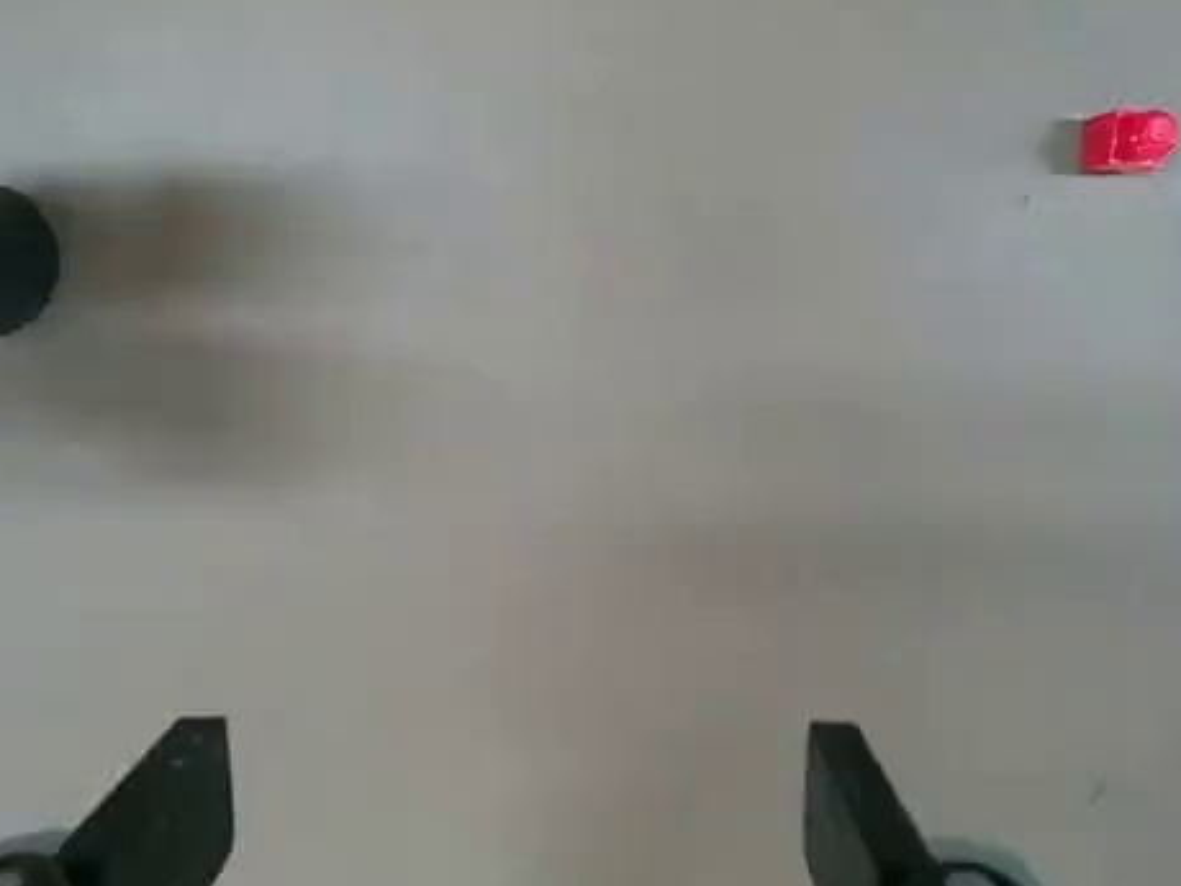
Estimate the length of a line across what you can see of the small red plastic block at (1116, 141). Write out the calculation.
Physical size ≈ 5.3 cm
Edges: (1082, 141), (1177, 141)
Size in pixels = 1177 - 1082 = 95 px
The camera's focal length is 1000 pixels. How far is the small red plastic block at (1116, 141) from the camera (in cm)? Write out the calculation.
Depth = focal length · physical size / size in pixels = 1000 · 5.3 / 95 = 55.8 cm
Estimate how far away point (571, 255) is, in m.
0.623
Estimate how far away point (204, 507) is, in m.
0.641
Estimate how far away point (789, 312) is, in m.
0.626
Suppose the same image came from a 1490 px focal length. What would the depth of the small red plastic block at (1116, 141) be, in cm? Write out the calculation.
Depth = focal length · physical size / size in pixels = 1490 · 5.3 / 95 = 83.1 cm
